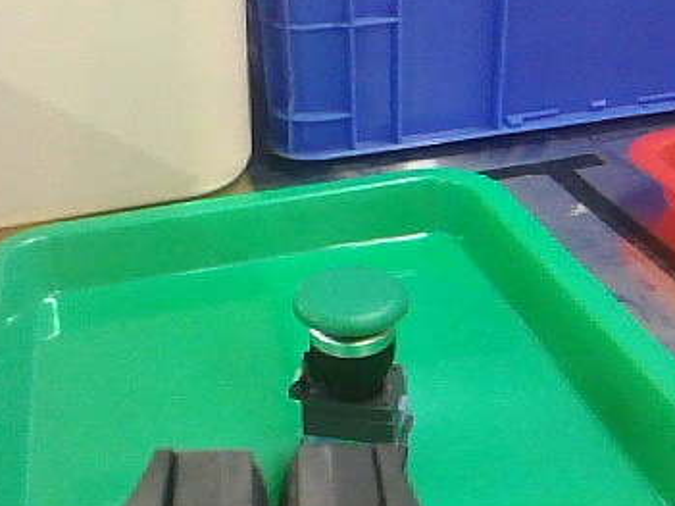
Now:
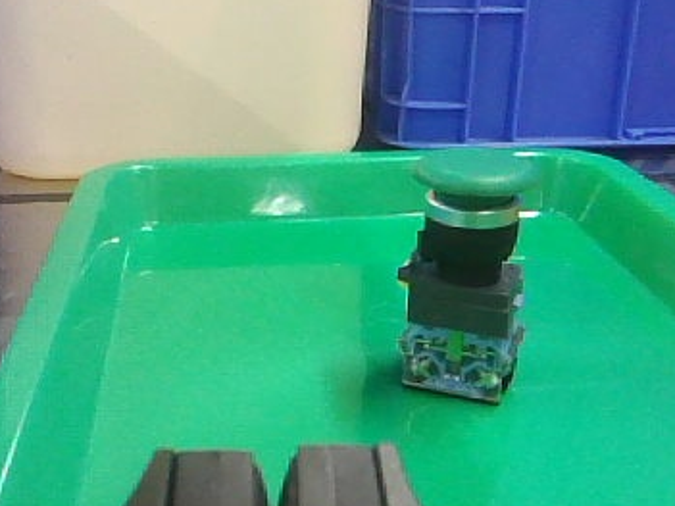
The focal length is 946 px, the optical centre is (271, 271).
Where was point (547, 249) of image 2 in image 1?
[433, 278]
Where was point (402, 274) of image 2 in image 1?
[295, 389]
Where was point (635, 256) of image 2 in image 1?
[515, 292]
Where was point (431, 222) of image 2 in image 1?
[317, 351]
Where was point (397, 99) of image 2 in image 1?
[284, 112]
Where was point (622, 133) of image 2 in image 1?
[502, 122]
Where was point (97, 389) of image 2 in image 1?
out of view
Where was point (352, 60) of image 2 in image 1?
[235, 86]
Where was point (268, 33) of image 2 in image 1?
[147, 76]
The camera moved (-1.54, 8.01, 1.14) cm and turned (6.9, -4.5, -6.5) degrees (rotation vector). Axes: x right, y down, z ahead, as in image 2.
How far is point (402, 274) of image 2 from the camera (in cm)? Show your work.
In image 1: (295, 389)
Lens distortion: small
Without the rotation = (295, 389) rotated by (-6.9, 4.5, 6.5) degrees = (350, 514)
Shift in y = 514 - 274 = 240 px
Pixels from centre = 514 - 271 = 243 px
Depth = (focal length * move down - pixels from centre * move ahead) / shift = (946 * 8.01 - 243 * 1.14) / 240 = (7577.46 - 277.02) / 240 = 7300.44 / 240 = 30.4 cm
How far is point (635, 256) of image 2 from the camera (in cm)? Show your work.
In image 1: (515, 292)
Lens distortion: small
Without the rotation = (515, 292) rotated by (-6.9, 4.5, 6.5) degrees = (589, 442)
Shift in y = 442 - 256 = 186 px
Pixels from centre = 442 - 271 = 171 px
Depth = (focal length * move down - pixels from centre * move ahead) / shift = (946 * 8.01 - 171 * 1.14) / 186 = (7577.46 - 194.94) / 186 = 7382.52 / 186 = 39.7 cm
